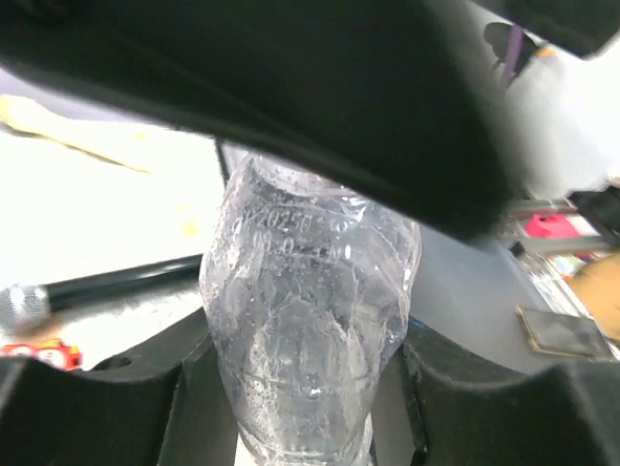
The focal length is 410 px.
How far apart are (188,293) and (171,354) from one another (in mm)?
459

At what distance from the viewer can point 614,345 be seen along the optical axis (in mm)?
710

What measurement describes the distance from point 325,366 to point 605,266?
3.253 feet

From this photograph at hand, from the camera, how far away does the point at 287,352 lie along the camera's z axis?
82 mm

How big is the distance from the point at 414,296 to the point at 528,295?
0.24 m

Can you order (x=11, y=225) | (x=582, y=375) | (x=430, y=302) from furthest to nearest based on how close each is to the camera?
(x=430, y=302), (x=11, y=225), (x=582, y=375)

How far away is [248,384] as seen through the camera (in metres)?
0.09

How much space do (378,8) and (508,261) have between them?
0.81 meters

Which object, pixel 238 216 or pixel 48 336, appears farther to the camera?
pixel 48 336

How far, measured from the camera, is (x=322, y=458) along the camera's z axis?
0.10 meters

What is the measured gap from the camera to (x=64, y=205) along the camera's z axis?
54.8 centimetres

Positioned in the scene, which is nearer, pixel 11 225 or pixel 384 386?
pixel 384 386

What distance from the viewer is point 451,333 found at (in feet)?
2.00

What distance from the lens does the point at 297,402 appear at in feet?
0.28

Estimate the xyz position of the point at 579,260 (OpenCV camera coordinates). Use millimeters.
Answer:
(587, 61, 885)

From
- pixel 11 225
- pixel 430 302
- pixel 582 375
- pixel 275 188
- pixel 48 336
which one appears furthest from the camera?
pixel 430 302

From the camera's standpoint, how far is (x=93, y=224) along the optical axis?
21.37 inches

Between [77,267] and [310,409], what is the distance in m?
0.50

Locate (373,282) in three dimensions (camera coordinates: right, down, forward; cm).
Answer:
(1.3, 1.0, 8.1)

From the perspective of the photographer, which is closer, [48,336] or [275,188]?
[275,188]

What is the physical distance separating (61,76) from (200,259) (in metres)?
0.48

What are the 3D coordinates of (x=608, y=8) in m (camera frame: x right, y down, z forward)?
(0.074, -0.056, 0.102)

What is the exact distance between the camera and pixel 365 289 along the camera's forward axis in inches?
3.19
